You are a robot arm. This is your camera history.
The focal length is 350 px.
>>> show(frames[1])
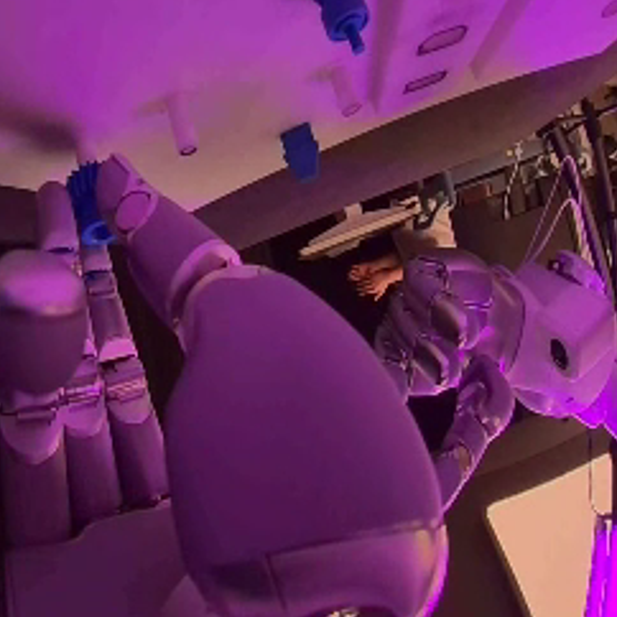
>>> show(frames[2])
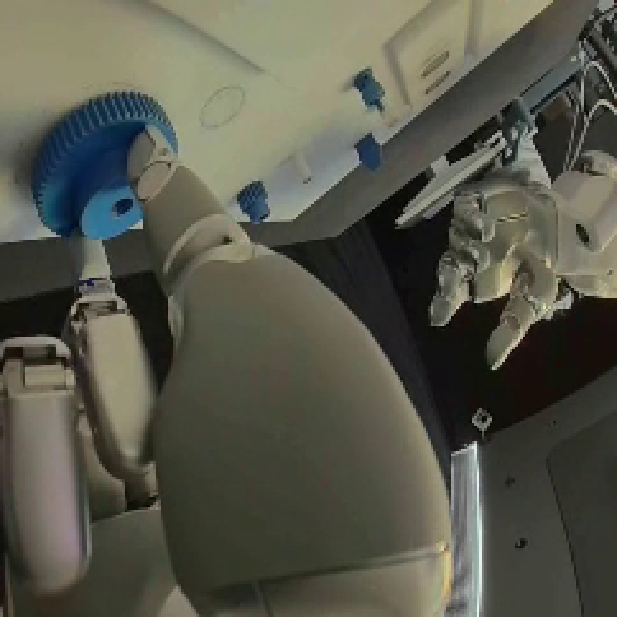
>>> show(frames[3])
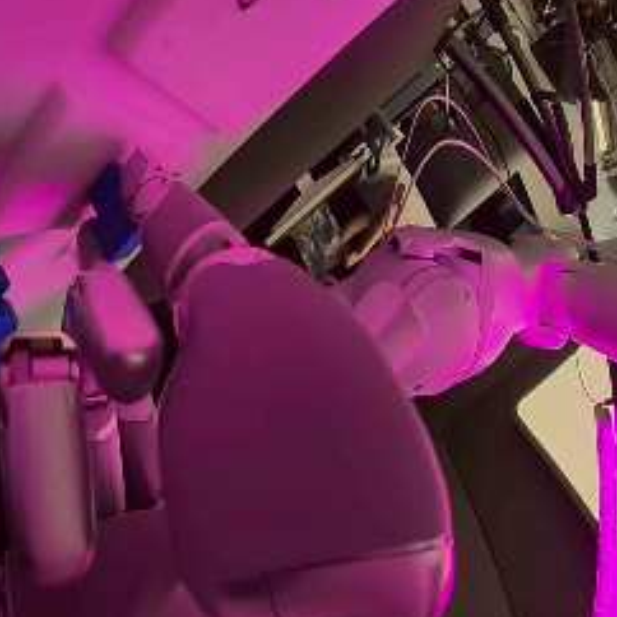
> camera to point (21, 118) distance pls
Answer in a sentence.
It's roughly 65 millimetres from the lens.
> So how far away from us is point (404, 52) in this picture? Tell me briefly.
Looks like 374 millimetres.
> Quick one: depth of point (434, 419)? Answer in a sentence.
I'd say 2919 millimetres.
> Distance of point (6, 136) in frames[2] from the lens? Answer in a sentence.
I'd estimate 72 millimetres.
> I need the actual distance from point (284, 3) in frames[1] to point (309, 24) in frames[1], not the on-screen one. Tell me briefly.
Around 17 millimetres, point to point.
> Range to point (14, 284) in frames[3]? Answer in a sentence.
It's 126 millimetres away.
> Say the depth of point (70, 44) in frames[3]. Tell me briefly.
63 millimetres, roughly.
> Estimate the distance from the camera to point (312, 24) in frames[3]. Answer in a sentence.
Point (312, 24) in frames[3] sits about 145 millimetres away.
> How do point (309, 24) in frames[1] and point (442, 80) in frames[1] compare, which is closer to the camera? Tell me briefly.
Point (309, 24) in frames[1].
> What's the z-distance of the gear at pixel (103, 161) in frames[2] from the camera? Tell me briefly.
Roughly 98 millimetres.
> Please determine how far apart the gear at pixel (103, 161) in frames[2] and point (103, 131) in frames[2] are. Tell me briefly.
Around 11 millimetres.
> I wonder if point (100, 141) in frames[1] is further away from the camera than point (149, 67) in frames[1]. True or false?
True
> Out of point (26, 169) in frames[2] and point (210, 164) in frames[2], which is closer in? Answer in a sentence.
It looks like point (26, 169) in frames[2] is nearer.
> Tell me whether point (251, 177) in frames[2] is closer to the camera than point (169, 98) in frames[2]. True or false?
False
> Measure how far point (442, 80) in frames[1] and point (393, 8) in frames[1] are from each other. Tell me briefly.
Estimated: 84 millimetres.
